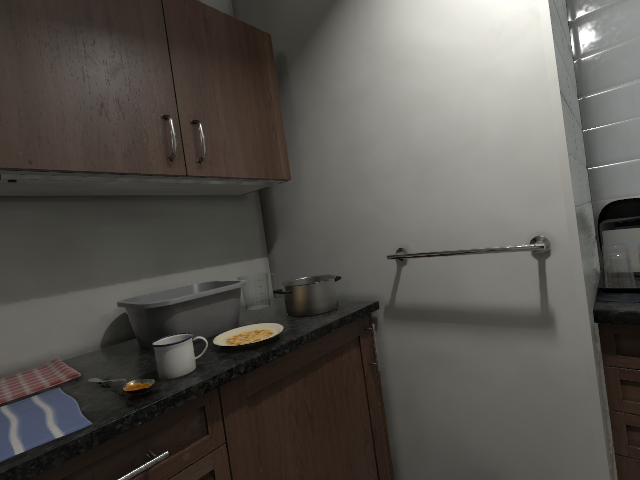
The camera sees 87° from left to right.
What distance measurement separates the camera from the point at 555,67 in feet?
2.783

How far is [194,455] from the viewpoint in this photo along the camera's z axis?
727 millimetres

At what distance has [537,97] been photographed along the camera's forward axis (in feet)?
2.885

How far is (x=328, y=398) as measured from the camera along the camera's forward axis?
1.065 m

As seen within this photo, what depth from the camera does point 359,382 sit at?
1.190 meters

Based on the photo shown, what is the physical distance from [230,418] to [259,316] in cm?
48.6

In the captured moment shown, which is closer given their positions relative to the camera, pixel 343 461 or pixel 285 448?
pixel 285 448

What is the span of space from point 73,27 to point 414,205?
107.2 cm

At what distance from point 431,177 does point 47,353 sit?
1.300 meters

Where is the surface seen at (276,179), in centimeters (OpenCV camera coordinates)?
(-17.1, -23.8, 132.3)

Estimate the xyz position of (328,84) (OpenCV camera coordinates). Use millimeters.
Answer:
(33, -609, 1318)

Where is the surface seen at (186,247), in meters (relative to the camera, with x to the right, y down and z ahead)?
(-0.541, 0.030, 1.365)

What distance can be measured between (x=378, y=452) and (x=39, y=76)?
1510 mm

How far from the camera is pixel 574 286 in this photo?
2.851 feet

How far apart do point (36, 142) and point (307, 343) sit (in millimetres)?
826

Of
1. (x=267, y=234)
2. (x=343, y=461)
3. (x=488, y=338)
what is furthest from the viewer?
(x=267, y=234)

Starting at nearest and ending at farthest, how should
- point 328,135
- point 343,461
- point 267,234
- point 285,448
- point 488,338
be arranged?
point 285,448 < point 488,338 < point 343,461 < point 328,135 < point 267,234

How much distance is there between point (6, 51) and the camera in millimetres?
753

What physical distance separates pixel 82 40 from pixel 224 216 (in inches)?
30.86

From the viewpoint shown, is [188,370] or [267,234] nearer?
[188,370]

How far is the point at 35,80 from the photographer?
2.580ft

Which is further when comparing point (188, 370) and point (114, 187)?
point (114, 187)

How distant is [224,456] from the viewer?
77.8 cm
